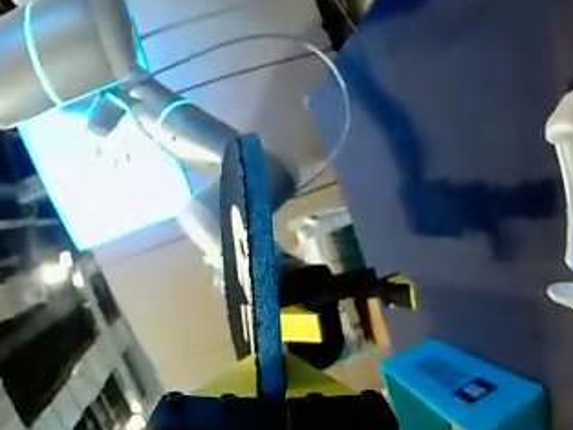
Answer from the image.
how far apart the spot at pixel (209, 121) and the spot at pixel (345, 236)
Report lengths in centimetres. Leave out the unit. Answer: 150
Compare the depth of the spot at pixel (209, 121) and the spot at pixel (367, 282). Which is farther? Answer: spot at pixel (209, 121)
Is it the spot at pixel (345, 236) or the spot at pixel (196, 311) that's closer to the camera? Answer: spot at pixel (345, 236)
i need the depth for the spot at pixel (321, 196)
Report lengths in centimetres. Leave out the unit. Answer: 238
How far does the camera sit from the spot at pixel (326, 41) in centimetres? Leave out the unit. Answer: 225
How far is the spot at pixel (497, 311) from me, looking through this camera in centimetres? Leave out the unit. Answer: 53
